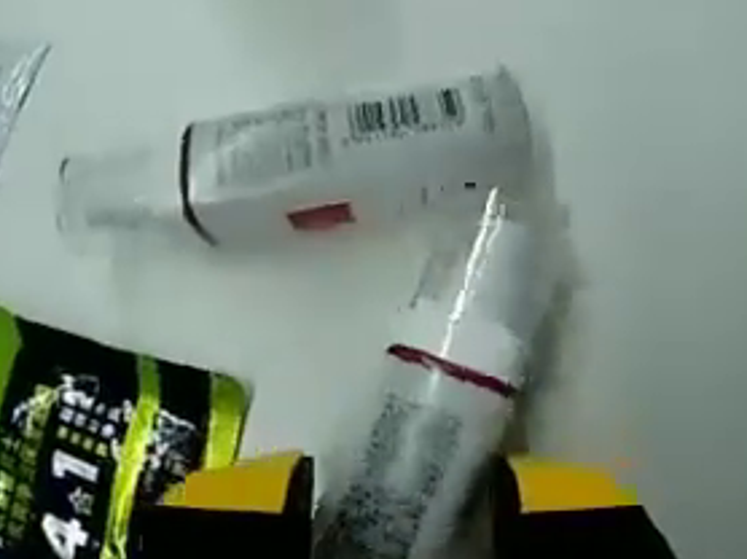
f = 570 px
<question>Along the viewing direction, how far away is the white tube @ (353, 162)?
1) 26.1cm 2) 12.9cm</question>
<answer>2) 12.9cm</answer>
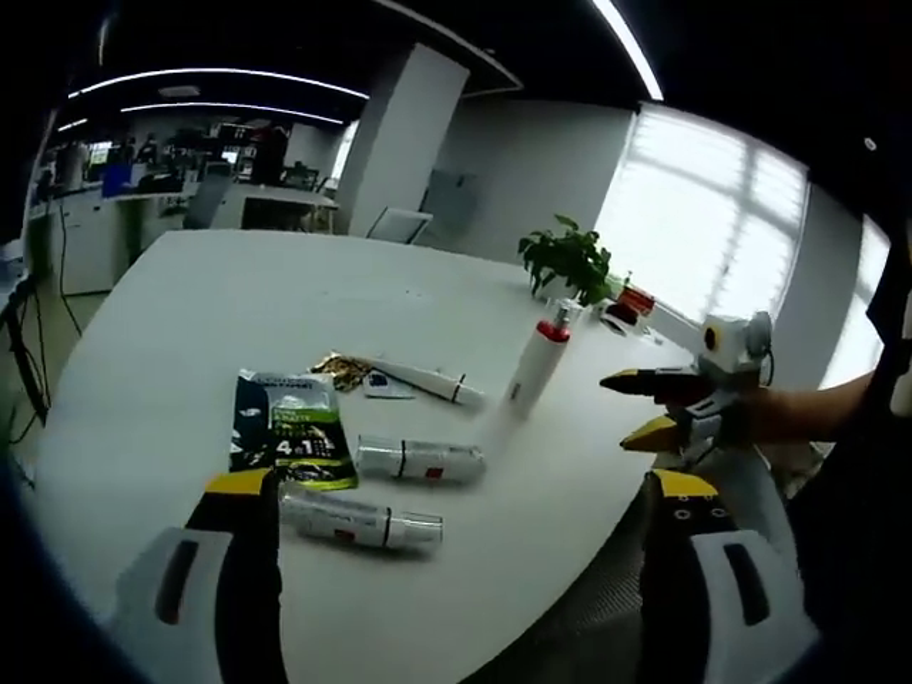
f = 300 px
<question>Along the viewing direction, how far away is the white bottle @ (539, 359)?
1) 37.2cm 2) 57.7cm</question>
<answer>1) 37.2cm</answer>
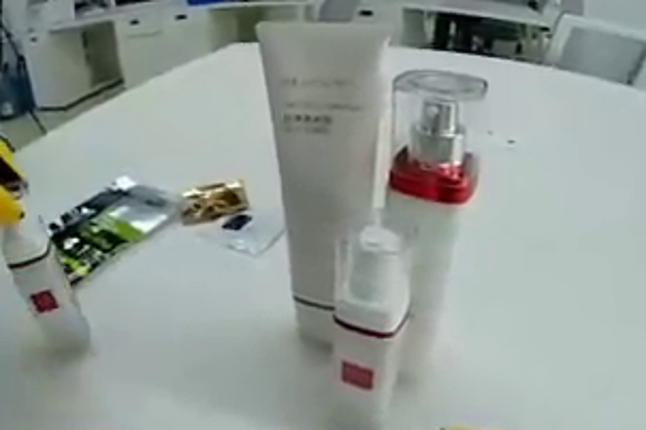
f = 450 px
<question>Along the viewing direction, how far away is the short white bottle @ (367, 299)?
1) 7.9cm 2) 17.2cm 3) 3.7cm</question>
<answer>2) 17.2cm</answer>
